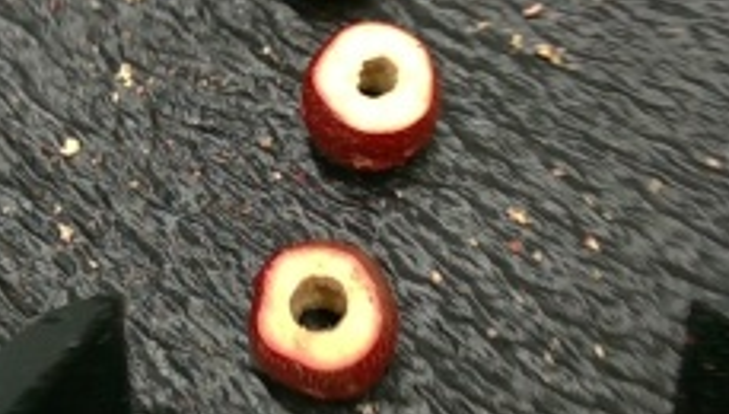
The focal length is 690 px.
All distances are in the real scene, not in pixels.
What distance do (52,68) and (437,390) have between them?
120 mm

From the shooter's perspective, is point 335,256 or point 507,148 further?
point 507,148

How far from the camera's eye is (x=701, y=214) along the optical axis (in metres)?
0.149

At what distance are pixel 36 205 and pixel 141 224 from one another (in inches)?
0.96

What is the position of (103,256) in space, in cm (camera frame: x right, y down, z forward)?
(-5.9, 1.1, 15.3)

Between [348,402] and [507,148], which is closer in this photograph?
[348,402]

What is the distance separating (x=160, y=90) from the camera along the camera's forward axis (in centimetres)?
17.1

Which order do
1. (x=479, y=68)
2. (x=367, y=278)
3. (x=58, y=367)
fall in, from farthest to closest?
(x=479, y=68) > (x=367, y=278) > (x=58, y=367)

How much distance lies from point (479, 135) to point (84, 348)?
0.113 m

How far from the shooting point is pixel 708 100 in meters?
0.160

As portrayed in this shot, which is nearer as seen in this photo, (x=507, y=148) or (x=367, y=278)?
(x=367, y=278)

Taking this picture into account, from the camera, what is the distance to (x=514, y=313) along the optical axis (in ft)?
0.480

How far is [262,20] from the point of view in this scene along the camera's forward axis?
0.180m

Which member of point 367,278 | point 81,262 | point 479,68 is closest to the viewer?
point 367,278

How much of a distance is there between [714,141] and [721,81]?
1.5 cm

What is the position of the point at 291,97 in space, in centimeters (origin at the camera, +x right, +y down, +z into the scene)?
(-1.8, -2.6, 17.1)

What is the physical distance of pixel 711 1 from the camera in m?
0.167

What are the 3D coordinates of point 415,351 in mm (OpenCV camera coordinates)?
(11, 31, 144)

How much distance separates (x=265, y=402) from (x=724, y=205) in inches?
4.11

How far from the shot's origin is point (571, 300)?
0.146 meters

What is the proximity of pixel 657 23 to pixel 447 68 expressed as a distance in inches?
1.96

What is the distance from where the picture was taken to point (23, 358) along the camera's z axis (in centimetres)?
7.0

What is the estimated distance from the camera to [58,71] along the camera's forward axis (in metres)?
0.170
